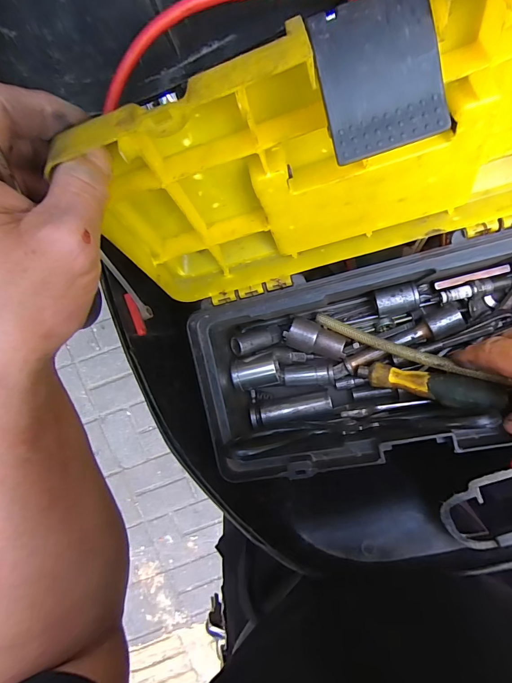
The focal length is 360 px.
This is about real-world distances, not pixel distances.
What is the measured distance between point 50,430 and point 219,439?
0.472 ft

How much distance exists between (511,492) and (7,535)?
0.349 m

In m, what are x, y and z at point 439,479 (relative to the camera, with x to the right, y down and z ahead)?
(0.156, 0.117, 0.303)

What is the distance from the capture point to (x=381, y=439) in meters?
0.273

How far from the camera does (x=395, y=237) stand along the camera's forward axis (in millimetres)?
251

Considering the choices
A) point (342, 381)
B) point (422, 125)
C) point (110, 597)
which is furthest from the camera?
point (342, 381)

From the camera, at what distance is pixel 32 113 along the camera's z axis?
154 millimetres

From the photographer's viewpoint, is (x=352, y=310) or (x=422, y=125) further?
(x=352, y=310)

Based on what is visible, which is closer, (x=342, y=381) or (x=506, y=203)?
(x=506, y=203)

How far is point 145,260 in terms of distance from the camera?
24.3cm

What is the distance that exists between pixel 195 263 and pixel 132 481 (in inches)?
43.53

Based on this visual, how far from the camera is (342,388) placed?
1.112 ft

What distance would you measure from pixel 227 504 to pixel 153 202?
22.4 cm

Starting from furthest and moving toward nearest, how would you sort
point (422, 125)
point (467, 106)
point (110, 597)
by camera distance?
point (110, 597) > point (467, 106) > point (422, 125)

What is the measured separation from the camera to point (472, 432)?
26.0 cm

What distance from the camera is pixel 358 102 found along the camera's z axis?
141 mm

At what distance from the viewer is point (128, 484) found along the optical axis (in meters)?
1.171

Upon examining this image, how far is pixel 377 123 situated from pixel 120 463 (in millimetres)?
1255

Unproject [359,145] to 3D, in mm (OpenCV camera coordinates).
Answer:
(42, -79, 144)

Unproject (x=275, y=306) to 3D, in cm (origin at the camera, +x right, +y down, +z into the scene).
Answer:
(1.5, -2.8, 28.7)

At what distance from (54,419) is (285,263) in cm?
18.2

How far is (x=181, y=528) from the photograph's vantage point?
4.097 feet
